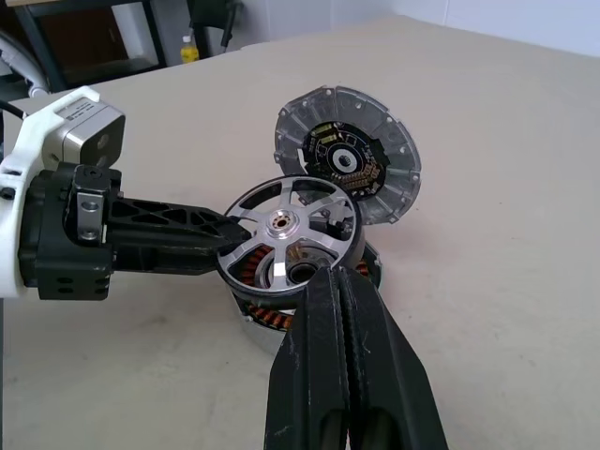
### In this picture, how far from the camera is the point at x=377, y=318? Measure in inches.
~2.9 in

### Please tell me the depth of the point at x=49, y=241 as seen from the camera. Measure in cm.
~15.1 cm

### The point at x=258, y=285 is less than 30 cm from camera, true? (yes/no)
yes

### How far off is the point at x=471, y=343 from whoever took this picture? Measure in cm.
~20.6 cm

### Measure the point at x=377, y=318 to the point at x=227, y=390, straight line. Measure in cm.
~14.8 cm

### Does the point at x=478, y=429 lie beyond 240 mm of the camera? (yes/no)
no

